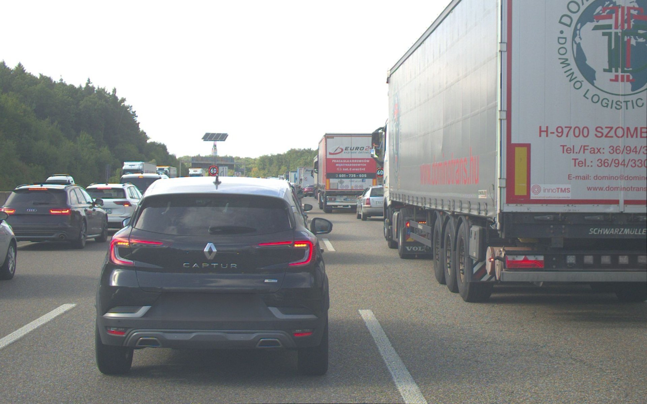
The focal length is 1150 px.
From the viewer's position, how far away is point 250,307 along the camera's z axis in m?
8.43

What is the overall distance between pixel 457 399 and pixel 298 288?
1.39 meters

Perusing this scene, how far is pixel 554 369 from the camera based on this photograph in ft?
31.6

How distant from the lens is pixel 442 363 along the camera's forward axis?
9817 mm

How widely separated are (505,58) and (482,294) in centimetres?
372

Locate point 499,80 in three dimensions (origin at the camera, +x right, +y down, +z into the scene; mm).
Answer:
(1821, -1192, 11817)

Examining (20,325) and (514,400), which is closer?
(514,400)

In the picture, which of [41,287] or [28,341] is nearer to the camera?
[28,341]

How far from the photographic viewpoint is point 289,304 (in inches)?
330

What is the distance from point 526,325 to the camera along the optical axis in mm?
12438

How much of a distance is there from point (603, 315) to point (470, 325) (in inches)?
72.2

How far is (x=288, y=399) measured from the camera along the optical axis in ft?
26.6

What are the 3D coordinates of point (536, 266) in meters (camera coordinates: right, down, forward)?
(2.21, 0.70, 11.83)

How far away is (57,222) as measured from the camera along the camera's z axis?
24964 millimetres

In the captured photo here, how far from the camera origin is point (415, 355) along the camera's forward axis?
10.3 meters

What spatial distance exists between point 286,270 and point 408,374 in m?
1.59

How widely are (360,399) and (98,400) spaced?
1833 mm

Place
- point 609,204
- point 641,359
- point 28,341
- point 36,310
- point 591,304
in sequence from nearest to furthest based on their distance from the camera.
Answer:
point 641,359, point 28,341, point 609,204, point 36,310, point 591,304

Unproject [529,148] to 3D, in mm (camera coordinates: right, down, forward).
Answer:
(2108, -493, 11668)

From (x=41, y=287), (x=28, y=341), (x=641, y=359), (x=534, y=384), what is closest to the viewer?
(x=534, y=384)

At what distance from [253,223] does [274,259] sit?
38 centimetres

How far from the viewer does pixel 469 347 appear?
36.0ft
